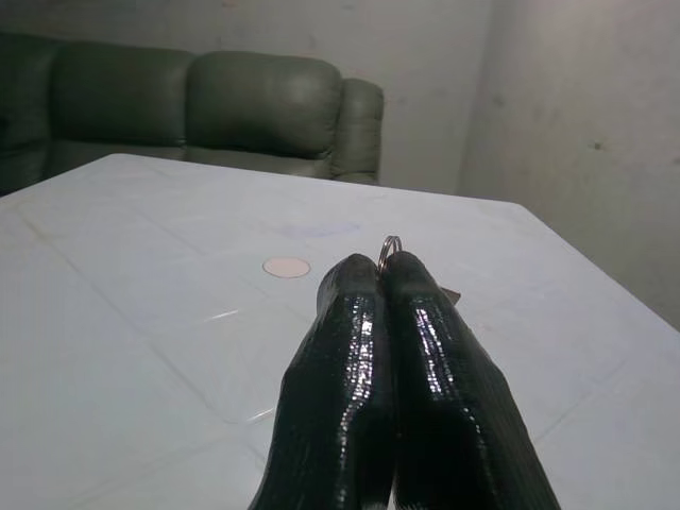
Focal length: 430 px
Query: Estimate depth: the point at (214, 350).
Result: 31.6 cm
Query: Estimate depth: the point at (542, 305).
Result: 44.0 cm
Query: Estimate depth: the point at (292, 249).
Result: 49.8 cm
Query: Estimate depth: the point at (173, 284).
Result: 39.7 cm
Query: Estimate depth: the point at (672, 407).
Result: 31.0 cm
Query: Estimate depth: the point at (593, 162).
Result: 83.2 cm
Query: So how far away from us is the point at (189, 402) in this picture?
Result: 26.7 cm
